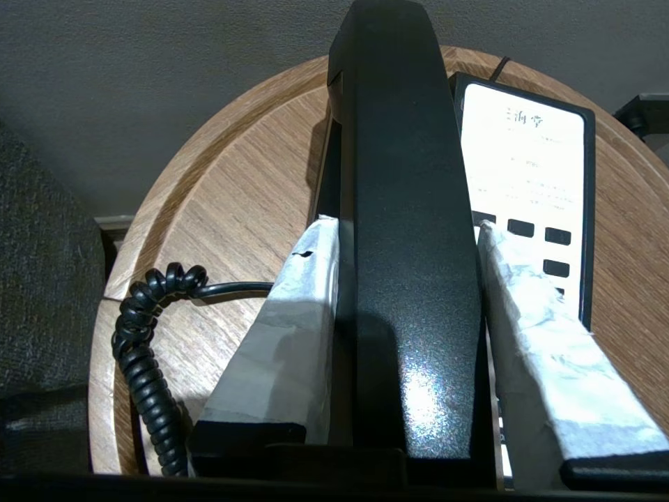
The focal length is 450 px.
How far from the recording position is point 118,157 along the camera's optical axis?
56.4 cm

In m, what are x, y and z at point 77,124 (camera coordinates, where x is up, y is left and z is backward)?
(0.130, 0.263, -0.486)

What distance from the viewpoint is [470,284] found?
0.329 feet

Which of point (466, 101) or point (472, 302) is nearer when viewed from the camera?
point (472, 302)

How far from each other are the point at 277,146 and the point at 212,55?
7.52 inches

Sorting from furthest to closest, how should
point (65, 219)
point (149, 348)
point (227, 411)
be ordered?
point (65, 219), point (149, 348), point (227, 411)

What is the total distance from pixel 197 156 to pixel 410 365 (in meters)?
0.210

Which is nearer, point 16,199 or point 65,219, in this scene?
point 16,199

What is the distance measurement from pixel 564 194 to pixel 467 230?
16.5cm

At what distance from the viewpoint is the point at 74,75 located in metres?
0.414

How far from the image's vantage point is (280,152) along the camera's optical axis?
0.275 metres

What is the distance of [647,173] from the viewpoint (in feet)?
1.036

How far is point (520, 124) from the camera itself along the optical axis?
243mm

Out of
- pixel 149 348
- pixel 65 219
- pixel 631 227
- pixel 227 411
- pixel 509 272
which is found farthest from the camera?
pixel 65 219

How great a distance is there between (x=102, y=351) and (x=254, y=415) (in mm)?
184

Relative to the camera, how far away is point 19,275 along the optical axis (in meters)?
0.423

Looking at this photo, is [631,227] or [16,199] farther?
[16,199]

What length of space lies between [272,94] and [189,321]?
14.4 cm

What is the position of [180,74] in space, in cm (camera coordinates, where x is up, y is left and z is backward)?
(16.3, 14.1, -43.3)

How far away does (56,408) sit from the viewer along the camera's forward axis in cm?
52.6

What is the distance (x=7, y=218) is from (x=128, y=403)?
0.940 ft

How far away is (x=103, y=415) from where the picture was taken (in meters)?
0.214

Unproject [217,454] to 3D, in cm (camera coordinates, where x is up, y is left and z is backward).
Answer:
(-2.8, 1.6, -6.4)
